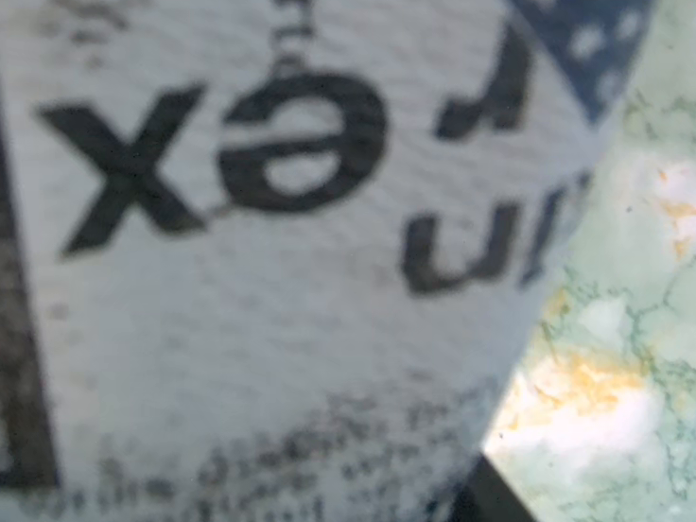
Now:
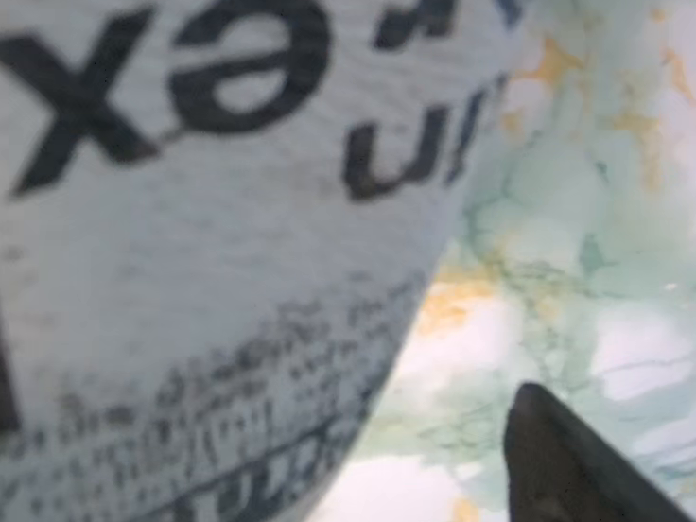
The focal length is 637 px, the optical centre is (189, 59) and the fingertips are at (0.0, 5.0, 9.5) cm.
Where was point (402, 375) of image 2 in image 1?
[556, 451]
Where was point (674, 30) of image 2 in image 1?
out of view
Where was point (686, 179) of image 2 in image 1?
out of view
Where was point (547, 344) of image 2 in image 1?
[675, 435]
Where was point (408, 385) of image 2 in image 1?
[560, 460]
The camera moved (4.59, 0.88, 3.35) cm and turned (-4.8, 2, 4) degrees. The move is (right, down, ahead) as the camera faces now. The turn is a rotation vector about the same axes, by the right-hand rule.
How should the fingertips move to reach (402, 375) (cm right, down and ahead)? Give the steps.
In image 1: (556, 451)
Lens distortion: small
Corrected for the turn = (556, 451) rotated by (4.8, -2, -4) degrees = (535, 351)
Disparity in x = 535 - 402 = 133 px
Pixels from centre = 535 - 189 = 346 px
Depth = (focal length * move right - pixels from centre * move ahead) / disparity = (637 * 4.59 - 346 * 3.35) / 133 = (2923.83 - 1159.1) / 133 = 1764.73 / 133 = 13.3 cm
Right of the camera: about 4.4 cm
Down from the camera: about 6.2 cm
Offset = (right, down, depth) - fingertips = (4.4, 6.2, 13.3) - (0.0, 5.0, 9.5) = (4.4, 1.2, 3.8) cm
Between the fingers? no
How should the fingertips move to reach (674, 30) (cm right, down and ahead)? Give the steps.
In image 1: out of view, so can't triangulate
Depth: about 10.3 cm
Right of the camera = (x - centre x) * depth / focal length = (674 - 189) * 10.3 / 637 = 7.8 cm
Down from the camera = (y - centre y) * depth / focal length = (30 - 59) * 10.3 / 637 = -0.5 cm
Offset = (right, down, depth) - fingertips = (7.8, -0.5, 10.3) - (0.0, 5.0, 9.5) = (7.8, -5.5, 0.8) cm
Between the fingers? no
